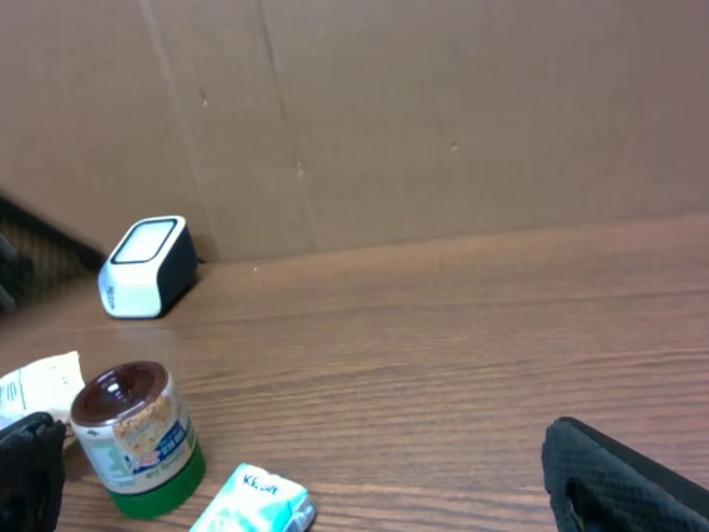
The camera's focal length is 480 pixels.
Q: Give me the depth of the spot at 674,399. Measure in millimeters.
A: 336 millimeters.
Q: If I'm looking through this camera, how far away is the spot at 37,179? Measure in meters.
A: 0.684 meters.
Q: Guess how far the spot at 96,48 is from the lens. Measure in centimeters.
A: 58.0 centimeters.
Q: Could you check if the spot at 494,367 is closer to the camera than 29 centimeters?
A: Nope.
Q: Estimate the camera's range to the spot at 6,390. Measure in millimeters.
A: 366 millimeters.
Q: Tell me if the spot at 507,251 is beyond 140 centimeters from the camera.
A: Nope.
